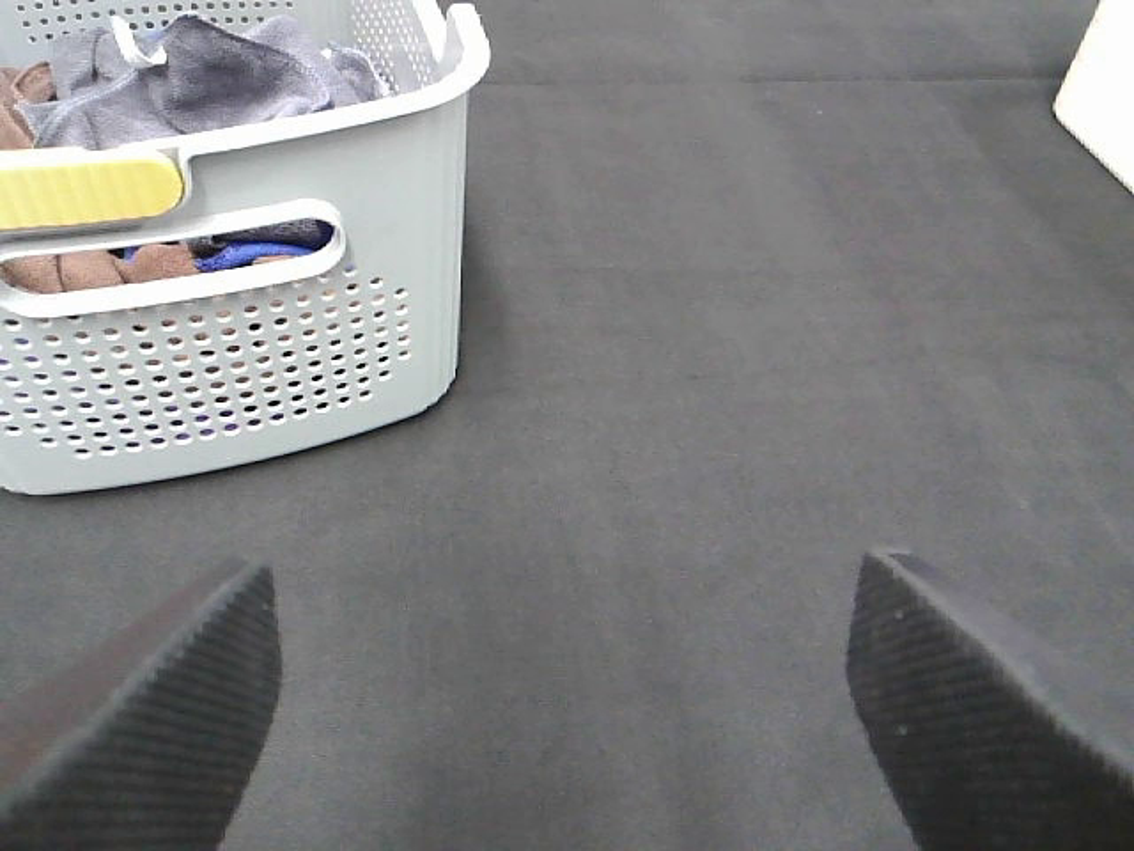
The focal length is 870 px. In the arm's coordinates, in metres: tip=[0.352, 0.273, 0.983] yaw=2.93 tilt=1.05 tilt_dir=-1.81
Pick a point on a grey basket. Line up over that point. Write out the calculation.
Grey basket: at (266, 362)
Spot straight below the gripper: below the image
Gap right in the image ≈ -0.115 m
Gap up in the image ≈ 0.195 m
Image right, in the arm's axes = (cos(yaw), sin(yaw)) = (cos(2.93), sin(2.93)) = (-0.978, 0.210)
Image up, in the arm's axes = (-sin(yaw), cos(yaw)) = (-0.210, -0.978)
Move = gap right · image right + gap up · image up = -0.115 · (-0.978, 0.210) + 0.195 · (-0.210, -0.978) = (0.072, -0.215) m
Target = tip + move = (0.352, 0.273) + (0.072, -0.215) = (0.424, 0.058) m
Length of the move = √(0.072² + (-0.215)²) = 0.227 m
Lined up before moving (within 0.02 m)? 0.227 ≥ 0.02, so no
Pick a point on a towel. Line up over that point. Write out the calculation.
Towel: at (231, 73)
Spot straight below the gripper: below the image
Gap right in the image ≈ -0.167 m
Gap up in the image ≈ 0.376 m
Image right, in the arm's axes = (cos(yaw), sin(yaw)) = (cos(2.93), sin(2.93)) = (-0.978, 0.210)
Image up, in the arm's axes = (-sin(yaw), cos(yaw)) = (-0.210, -0.978)
Move = gap right · image right + gap up · image up = -0.167 · (-0.978, 0.210) + 0.376 · (-0.210, -0.978) = (0.084, -0.403) m
Target = tip + move = (0.352, 0.273) + (0.084, -0.403) = (0.436, -0.130) m
Length of the move = √(0.084² + (-0.403)²) = 0.412 m
Lined up before moving (within 0.02 m)? 0.412 ≥ 0.02, so no
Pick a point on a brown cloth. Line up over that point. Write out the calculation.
Brown cloth: at (89, 270)
Spot straight below the gripper: below the image
Gap right in the image ≈ -0.212 m
Gap up in the image ≈ 0.257 m
Image right, in the arm's axes = (cos(yaw), sin(yaw)) = (cos(2.93), sin(2.93)) = (-0.978, 0.210)
Image up, in the arm's axes = (-sin(yaw), cos(yaw)) = (-0.210, -0.978)
Move = gap right · image right + gap up · image up = -0.212 · (-0.978, 0.210) + 0.257 · (-0.210, -0.978) = (0.153, -0.296) m
Target = tip + move = (0.352, 0.273) + (0.153, -0.296) = (0.505, -0.023) m
Length of the move = √(0.153² + (-0.296)²) = 0.333 m
Lined up before moving (within 0.02 m)? 0.333 ≥ 0.02, so no
